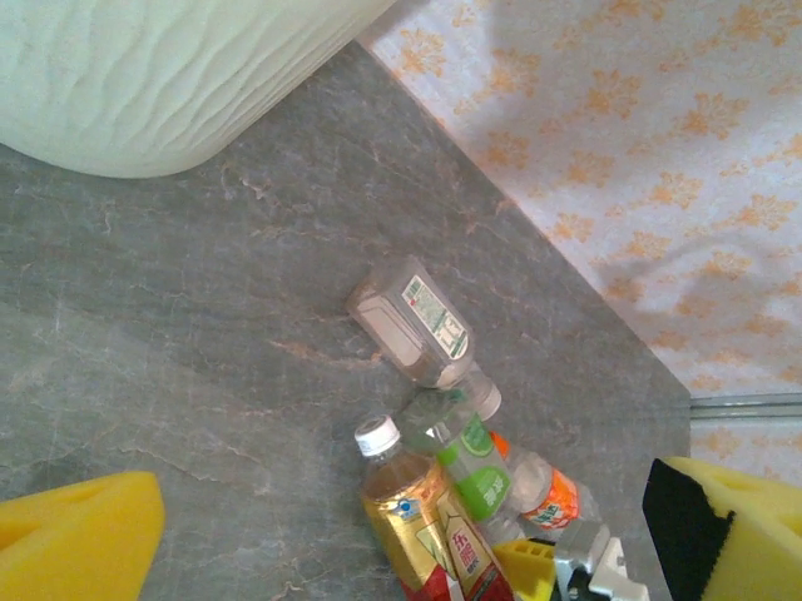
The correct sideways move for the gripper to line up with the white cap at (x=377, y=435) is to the left.
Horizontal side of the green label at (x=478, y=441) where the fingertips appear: left
